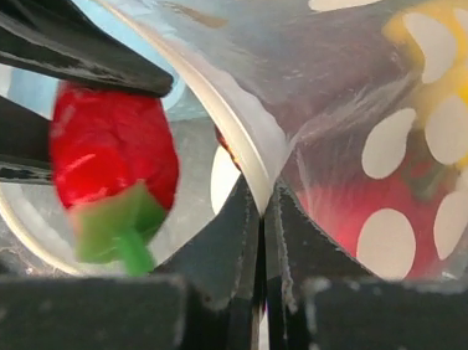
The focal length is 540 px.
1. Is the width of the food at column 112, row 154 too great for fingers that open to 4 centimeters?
No.
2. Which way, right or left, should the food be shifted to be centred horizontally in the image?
Right.
